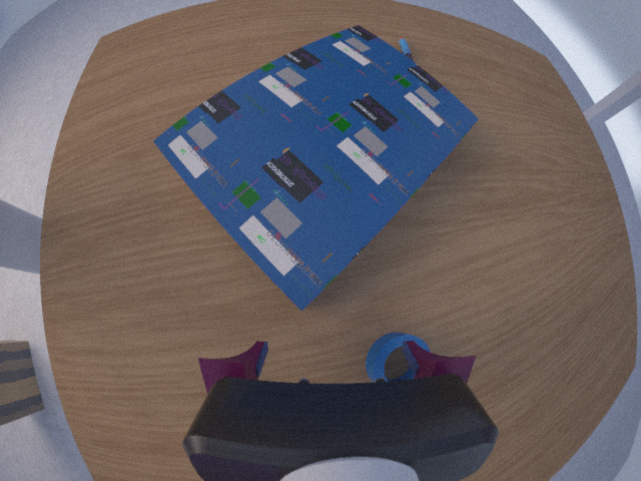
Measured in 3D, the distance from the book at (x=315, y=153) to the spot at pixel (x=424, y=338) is 168 mm.
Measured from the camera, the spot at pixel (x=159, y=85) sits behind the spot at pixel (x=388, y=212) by 37 mm.
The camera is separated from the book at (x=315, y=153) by 178 mm.
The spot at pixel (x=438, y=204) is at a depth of 222 mm.
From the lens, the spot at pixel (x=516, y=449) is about 177 mm away.
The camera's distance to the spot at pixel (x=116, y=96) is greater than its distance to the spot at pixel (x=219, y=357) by 33 mm.
